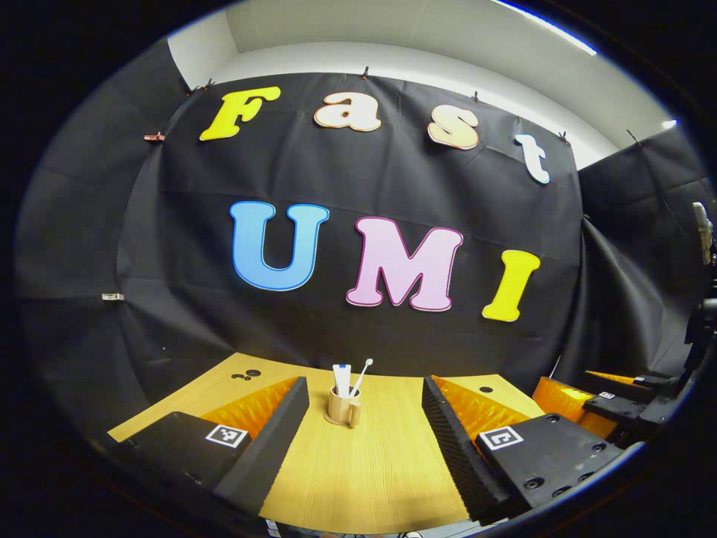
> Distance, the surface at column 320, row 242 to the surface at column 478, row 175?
~62.3 centimetres
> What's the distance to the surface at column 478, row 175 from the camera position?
~72.6 centimetres
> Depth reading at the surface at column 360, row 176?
~73.5 centimetres
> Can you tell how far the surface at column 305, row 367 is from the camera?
~83.1 centimetres
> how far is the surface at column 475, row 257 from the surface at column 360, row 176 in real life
~50.0 centimetres
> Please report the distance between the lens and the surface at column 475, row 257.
~76.2 centimetres
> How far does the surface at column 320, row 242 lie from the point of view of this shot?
~74.6 centimetres
